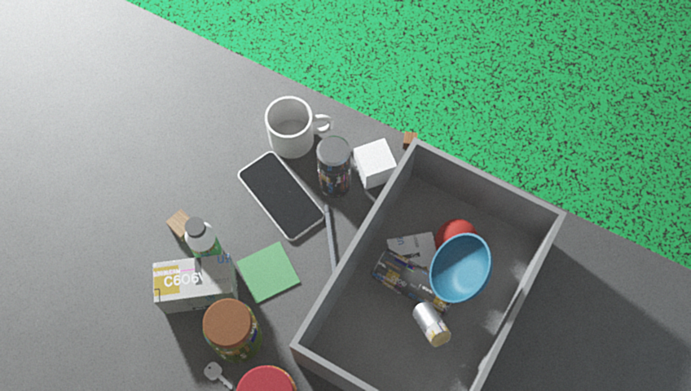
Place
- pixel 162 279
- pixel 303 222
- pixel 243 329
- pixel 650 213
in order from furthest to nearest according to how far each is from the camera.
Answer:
pixel 650 213, pixel 303 222, pixel 162 279, pixel 243 329

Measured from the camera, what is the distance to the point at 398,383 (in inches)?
44.68

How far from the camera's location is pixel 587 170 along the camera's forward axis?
224.5 centimetres

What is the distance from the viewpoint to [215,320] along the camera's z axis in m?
1.06

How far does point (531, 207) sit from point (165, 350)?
0.61m

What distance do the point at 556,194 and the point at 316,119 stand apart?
1193mm

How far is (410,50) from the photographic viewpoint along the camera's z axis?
2418mm

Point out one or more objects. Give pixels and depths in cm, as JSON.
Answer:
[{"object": "jar", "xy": [232, 331], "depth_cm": 105.2}, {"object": "can", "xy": [407, 279], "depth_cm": 112.3}]

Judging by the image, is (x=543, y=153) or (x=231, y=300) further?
(x=543, y=153)

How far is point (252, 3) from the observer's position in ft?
8.18

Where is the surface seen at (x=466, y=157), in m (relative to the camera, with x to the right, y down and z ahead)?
(0.370, -0.116, 2.264)

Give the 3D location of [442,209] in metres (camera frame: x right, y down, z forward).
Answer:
(0.163, 0.024, 1.247)

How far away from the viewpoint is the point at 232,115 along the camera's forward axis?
1324 millimetres

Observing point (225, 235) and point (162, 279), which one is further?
point (225, 235)

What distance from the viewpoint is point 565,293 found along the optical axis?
1.19 meters

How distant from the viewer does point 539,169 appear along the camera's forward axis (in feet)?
7.37

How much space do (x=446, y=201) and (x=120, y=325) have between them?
0.57 m

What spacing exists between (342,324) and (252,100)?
0.44 m
